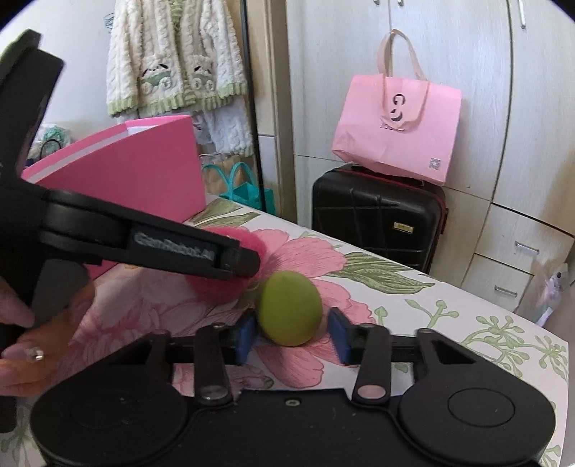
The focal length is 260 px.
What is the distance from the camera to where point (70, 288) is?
82 mm

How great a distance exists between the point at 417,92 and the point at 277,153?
71.2 cm

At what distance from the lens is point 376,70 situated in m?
0.614

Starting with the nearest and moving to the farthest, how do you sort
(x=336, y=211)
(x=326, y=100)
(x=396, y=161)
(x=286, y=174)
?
(x=396, y=161), (x=336, y=211), (x=326, y=100), (x=286, y=174)

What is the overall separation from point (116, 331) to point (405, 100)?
2.371 feet

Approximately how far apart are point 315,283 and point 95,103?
62.35 inches

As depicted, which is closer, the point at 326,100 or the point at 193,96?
the point at 326,100

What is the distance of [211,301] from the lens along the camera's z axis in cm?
18.5

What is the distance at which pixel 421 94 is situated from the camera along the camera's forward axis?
1.713 ft

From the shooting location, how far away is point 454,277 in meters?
0.823

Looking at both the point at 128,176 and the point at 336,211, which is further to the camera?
the point at 336,211

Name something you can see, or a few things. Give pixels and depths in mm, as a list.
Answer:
- green ball (289, 308): 131 mm

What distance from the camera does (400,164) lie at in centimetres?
59.0

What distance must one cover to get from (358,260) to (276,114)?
3.314 feet

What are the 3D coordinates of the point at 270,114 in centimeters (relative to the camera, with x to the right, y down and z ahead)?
(-8.9, -59.4, 103.0)

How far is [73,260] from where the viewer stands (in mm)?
82

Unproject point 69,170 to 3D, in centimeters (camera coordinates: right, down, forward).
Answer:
(-17.8, -6.8, 15.1)

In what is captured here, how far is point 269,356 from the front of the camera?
14.8cm
